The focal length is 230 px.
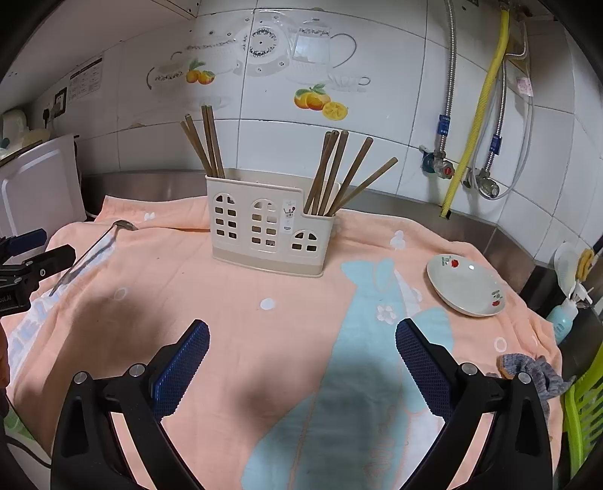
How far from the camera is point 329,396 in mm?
210

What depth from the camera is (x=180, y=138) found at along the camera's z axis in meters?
0.391

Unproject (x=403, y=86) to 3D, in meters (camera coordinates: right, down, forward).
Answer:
(0.192, -0.318, 0.315)

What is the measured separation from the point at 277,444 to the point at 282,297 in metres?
0.202

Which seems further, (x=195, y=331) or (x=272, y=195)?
(x=272, y=195)

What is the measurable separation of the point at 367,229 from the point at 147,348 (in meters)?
0.424

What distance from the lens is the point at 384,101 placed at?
33.8cm

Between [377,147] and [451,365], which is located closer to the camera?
[451,365]

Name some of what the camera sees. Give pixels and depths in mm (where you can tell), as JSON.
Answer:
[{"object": "cream utensil caddy", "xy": [266, 226], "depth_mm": 327}, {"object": "grey cloth", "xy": [534, 373]}, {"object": "small painted dish", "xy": [465, 284], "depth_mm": 384}, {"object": "steel bench", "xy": [445, 222], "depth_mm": 438}]

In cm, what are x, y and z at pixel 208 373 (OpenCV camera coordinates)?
(-9.8, 12.5, 21.2)

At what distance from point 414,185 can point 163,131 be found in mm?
544

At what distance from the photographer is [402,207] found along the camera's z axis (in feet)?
1.416

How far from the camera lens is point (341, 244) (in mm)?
462

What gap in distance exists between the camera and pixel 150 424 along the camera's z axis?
0.040 meters

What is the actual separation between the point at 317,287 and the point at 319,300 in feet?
0.095

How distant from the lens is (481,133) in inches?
12.22

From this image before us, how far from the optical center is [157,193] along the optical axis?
0.430 meters

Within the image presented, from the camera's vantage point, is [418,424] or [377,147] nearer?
[418,424]
